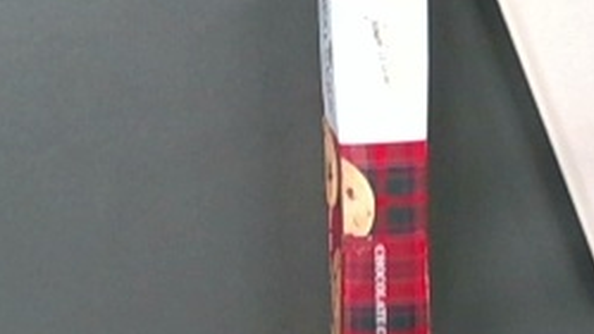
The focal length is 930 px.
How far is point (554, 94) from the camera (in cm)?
46.0
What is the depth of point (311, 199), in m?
0.477
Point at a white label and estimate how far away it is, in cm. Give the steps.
Location: (373, 3)
Endpoints: (323, 51), (425, 51)
Apparent span = 425 - 323 = 102 px
Physical span ≈ 4.1 cm
Depth = focal length × physical span / apparent span = 930 × 4.1 / 102 = 37.4 cm
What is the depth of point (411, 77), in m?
0.376
